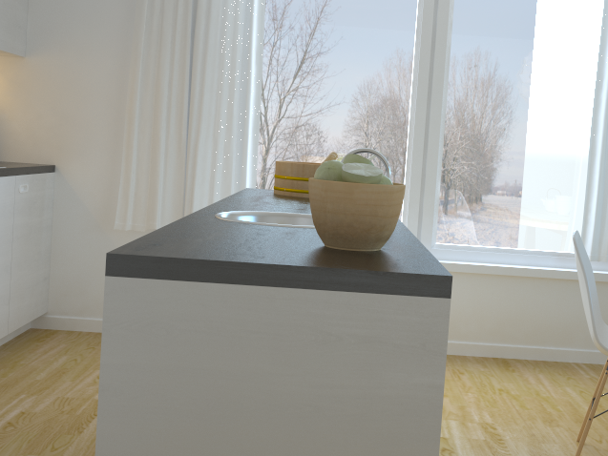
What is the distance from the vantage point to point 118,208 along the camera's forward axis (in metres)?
4.85

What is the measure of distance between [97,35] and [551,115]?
2.67 metres

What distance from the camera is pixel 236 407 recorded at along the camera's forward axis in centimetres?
150

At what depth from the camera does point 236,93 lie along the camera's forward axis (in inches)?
187

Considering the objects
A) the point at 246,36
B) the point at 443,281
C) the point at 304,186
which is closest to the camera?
the point at 443,281

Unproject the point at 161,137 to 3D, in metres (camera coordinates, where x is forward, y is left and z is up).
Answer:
(4.78, 0.80, 0.51)

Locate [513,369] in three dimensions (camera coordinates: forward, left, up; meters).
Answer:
(4.68, -1.17, -0.79)

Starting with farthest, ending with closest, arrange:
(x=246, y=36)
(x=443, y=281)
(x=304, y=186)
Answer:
1. (x=246, y=36)
2. (x=304, y=186)
3. (x=443, y=281)

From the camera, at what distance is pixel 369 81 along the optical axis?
491cm

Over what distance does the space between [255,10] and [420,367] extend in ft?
11.8

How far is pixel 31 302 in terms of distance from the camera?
4730 mm

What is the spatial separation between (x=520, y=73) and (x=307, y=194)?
2.06 m

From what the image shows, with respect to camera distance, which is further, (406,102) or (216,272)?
(406,102)

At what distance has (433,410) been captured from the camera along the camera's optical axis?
4.88 feet

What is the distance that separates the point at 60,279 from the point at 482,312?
2.45m

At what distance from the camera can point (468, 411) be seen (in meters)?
3.87

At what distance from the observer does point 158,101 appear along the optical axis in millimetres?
4777

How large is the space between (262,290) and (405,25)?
369 centimetres

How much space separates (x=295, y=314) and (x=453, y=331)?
360 centimetres

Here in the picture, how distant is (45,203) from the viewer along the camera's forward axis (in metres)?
4.81

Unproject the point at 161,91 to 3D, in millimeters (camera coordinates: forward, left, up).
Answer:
(4771, 796, 771)

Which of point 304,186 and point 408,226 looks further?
point 408,226

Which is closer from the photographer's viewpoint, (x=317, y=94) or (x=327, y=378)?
(x=327, y=378)
